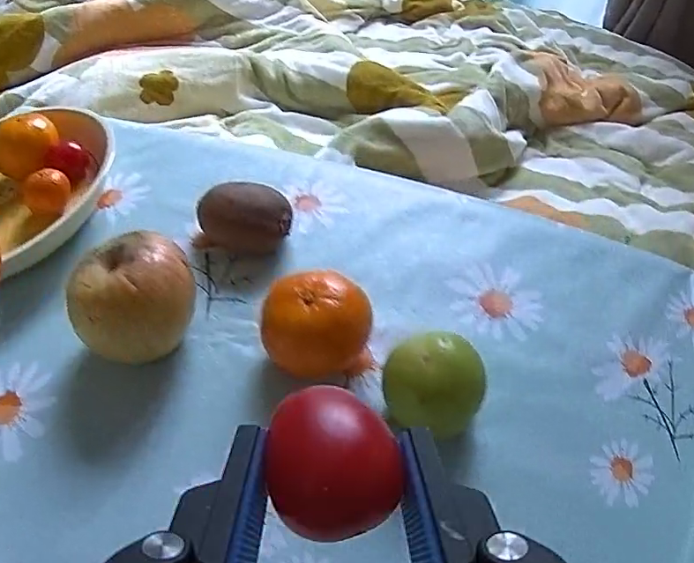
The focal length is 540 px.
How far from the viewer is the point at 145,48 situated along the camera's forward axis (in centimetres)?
86.4

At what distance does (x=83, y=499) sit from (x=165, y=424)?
6.0 cm

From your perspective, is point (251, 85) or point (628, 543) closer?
point (628, 543)

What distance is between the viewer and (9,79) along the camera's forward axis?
0.806m

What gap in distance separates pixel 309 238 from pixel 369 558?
0.208 metres

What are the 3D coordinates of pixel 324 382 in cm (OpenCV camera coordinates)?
(-1.2, 5.4, 28.7)

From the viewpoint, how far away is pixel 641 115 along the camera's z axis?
0.829 metres

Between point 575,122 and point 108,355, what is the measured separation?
80.8 centimetres

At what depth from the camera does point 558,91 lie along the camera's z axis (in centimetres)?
80.9

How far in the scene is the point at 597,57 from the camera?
991 mm

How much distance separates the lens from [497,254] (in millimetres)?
355

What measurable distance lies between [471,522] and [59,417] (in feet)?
0.842

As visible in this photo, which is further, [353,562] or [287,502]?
[353,562]

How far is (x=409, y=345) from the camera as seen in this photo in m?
0.255

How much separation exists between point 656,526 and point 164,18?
101.1 cm

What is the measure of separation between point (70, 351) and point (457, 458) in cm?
23.0

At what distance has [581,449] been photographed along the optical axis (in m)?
0.263

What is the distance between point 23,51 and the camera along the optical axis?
31.38 inches

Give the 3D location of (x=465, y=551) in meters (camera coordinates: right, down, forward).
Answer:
(0.019, 0.043, 0.077)

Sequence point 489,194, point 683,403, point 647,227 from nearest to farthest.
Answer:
point 683,403, point 647,227, point 489,194

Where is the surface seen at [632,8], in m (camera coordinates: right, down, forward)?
(0.748, -0.721, 1.142)

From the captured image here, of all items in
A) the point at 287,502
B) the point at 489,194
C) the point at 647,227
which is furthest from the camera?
the point at 489,194

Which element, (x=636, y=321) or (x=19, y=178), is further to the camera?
(x=19, y=178)
